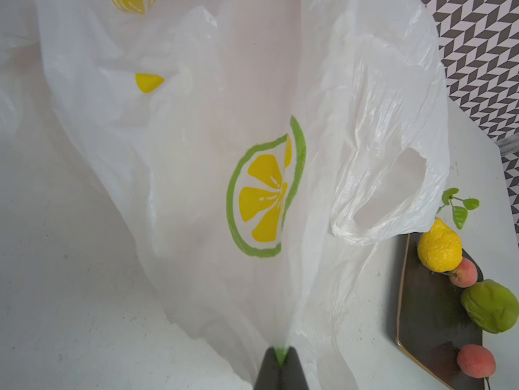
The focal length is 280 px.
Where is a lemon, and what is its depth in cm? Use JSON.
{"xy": [439, 244], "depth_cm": 36.5}
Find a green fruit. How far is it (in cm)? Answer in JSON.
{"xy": [489, 302], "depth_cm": 39.1}
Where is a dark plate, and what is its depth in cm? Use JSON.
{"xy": [436, 328], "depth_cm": 37.2}
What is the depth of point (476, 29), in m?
0.549
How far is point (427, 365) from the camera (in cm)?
34.0
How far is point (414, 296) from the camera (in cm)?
36.2
